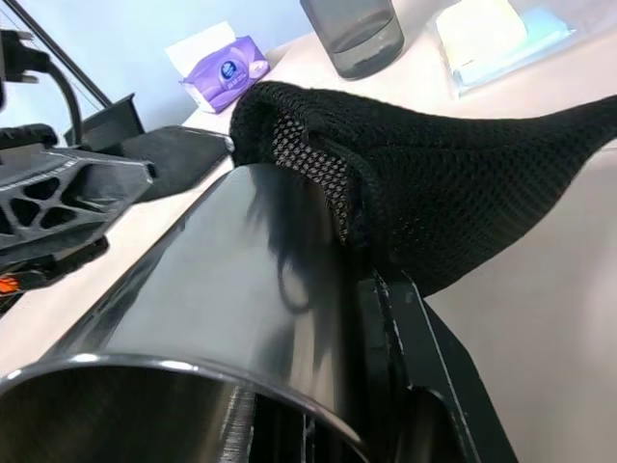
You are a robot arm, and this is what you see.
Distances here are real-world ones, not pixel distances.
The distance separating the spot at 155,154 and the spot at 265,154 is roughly 50 mm.
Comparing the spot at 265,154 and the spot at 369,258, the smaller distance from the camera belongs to the spot at 369,258.
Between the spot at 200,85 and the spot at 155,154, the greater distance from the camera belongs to the spot at 200,85.
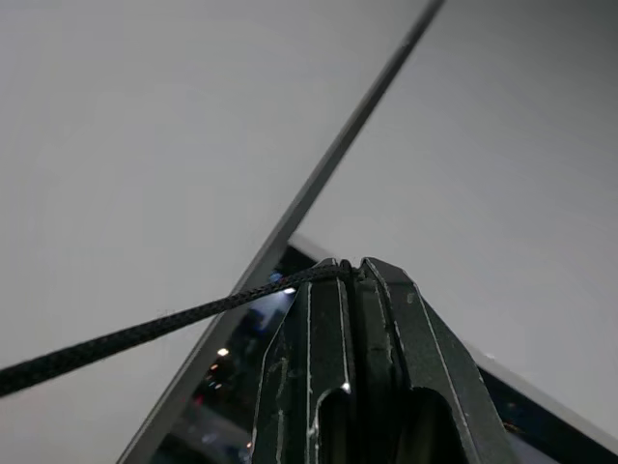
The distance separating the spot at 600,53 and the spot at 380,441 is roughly 1136 mm.
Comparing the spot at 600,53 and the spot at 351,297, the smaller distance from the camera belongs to the spot at 351,297.
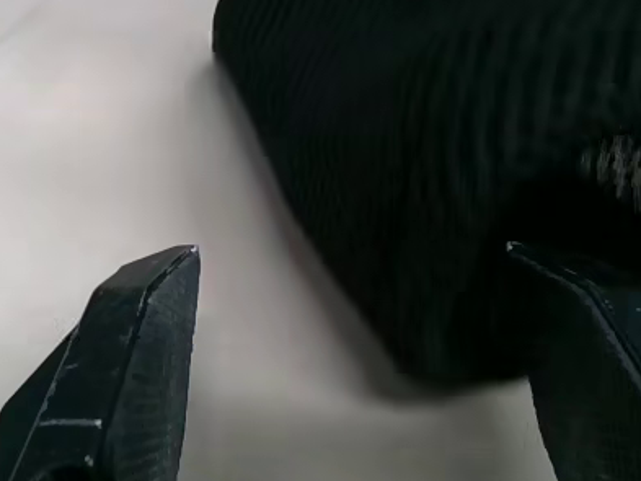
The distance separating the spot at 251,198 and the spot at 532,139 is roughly 76 mm.
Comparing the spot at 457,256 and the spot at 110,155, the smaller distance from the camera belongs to the spot at 457,256.
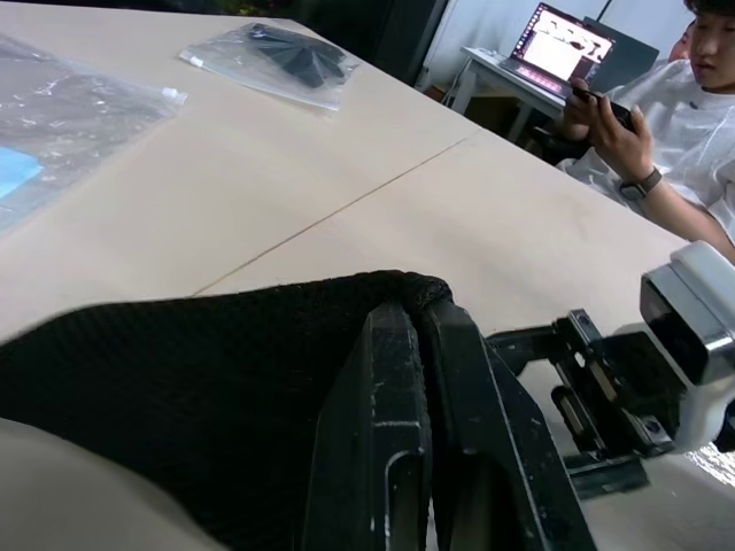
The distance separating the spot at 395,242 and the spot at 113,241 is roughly 190 mm.
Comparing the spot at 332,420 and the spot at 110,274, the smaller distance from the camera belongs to the spot at 332,420.
